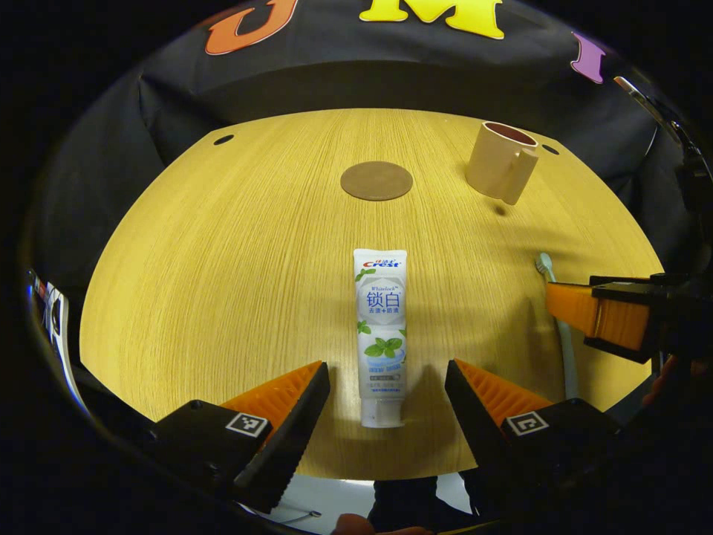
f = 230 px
How far back from the lens is the toothbrush near (567,355)?
[A] 9 cm
[B] 15 cm
Answer: B
What's the grasp width for the toothpaste tube near (380,334) (centimetres)? A rough figure will do.
Answer: 3 cm
Checking: how far is the beige cup near (501,169) from my camera right now?
[A] 10 cm
[B] 15 cm
[C] 7 cm
[D] 22 cm
Answer: D
Which of the two, the round brown coaster near (376,180) or the wooden desktop near (229,245), is further from the camera?
[A] the wooden desktop
[B] the round brown coaster
Answer: B
